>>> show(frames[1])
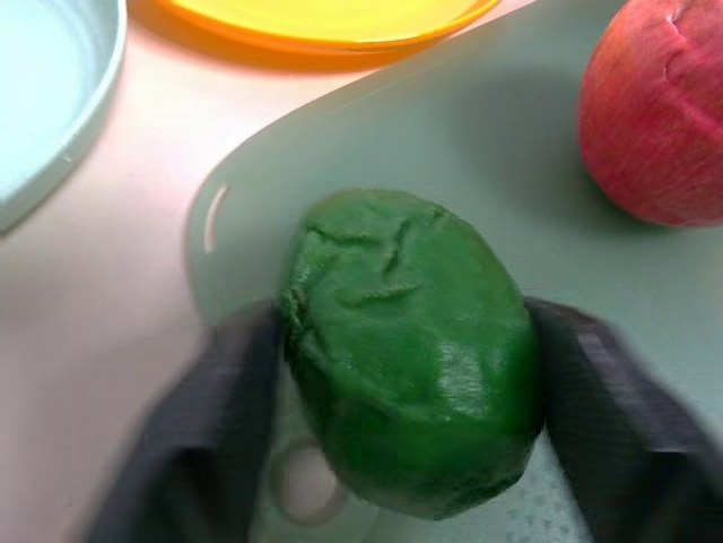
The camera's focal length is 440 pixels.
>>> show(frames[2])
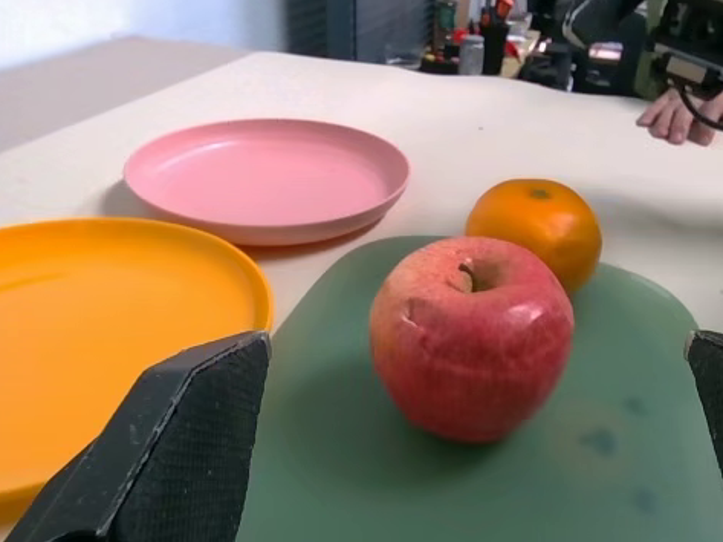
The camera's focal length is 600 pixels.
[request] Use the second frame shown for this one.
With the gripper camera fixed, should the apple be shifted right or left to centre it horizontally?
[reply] Left.
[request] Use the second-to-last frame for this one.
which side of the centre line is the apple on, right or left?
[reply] Right.
